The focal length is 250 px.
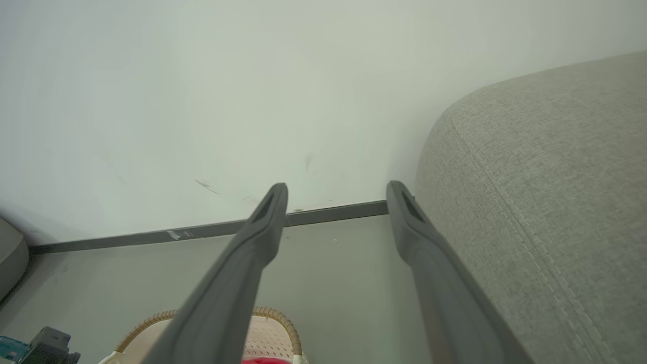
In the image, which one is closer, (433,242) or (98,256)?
(433,242)

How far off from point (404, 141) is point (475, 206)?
0.947 ft

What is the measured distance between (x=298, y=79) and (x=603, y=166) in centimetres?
37.4

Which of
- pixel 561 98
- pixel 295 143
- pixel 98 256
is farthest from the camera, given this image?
pixel 98 256

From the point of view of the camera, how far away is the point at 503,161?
19.5cm

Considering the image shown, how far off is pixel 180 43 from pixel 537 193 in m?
0.48

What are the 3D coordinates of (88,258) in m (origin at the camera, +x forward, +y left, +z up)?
(0.780, 0.769, -0.261)

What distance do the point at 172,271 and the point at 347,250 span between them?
47.0cm

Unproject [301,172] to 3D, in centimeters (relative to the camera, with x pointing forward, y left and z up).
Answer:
(54.2, 4.9, 1.4)

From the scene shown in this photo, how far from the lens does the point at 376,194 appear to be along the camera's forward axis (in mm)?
570

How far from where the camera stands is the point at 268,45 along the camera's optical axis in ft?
1.25

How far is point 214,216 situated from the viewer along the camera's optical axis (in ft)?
2.18

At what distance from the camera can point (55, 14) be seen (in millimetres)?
361

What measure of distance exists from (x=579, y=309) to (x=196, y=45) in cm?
50.1

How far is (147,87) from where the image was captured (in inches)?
17.12

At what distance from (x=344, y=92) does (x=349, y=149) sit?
0.12 meters

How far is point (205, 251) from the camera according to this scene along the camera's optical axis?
2.218 ft

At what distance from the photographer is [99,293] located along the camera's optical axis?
0.65m

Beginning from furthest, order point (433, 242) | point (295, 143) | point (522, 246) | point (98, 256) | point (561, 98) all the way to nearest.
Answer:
1. point (98, 256)
2. point (295, 143)
3. point (561, 98)
4. point (522, 246)
5. point (433, 242)

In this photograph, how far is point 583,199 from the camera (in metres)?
0.14

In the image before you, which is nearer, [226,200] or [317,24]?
[317,24]

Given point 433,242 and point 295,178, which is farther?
point 295,178

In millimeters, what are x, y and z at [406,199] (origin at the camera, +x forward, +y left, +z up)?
(97, -32, -8)
